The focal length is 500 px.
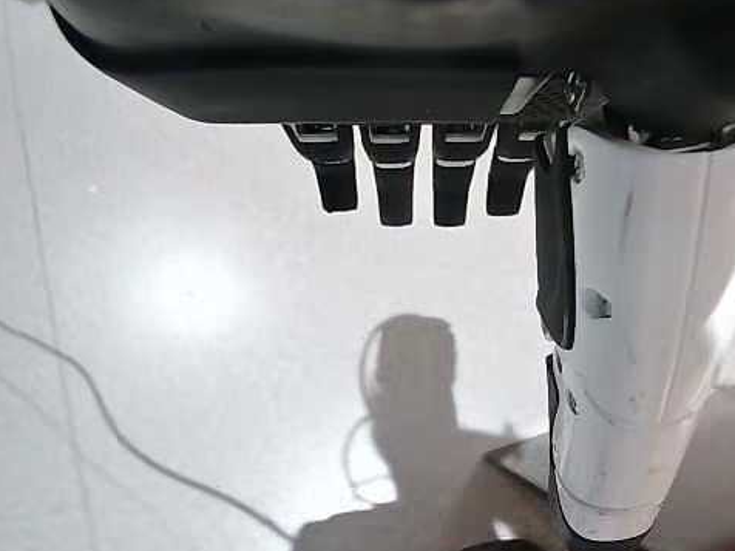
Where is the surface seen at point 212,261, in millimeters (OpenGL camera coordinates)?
(-176, 16, -600)

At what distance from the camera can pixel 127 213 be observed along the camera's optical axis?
0.626 metres

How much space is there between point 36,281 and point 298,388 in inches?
12.74

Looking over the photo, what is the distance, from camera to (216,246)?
60.6cm

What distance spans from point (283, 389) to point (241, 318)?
0.093 metres

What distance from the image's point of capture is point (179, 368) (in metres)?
0.568

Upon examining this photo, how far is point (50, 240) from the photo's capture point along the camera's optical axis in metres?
0.625

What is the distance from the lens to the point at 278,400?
0.549 meters

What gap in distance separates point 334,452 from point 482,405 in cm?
16.1

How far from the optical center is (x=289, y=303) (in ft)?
1.897

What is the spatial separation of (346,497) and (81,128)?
1.795 feet

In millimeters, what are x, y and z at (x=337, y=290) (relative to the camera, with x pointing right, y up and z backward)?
(-33, -18, -578)

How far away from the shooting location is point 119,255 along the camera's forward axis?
61.2 cm

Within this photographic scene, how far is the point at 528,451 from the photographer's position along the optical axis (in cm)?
50.9

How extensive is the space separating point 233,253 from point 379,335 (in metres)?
0.194

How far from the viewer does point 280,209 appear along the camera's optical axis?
2.009 ft

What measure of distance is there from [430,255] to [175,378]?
0.306 meters

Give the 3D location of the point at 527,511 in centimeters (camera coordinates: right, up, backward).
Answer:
(16.0, -23.7, -49.5)
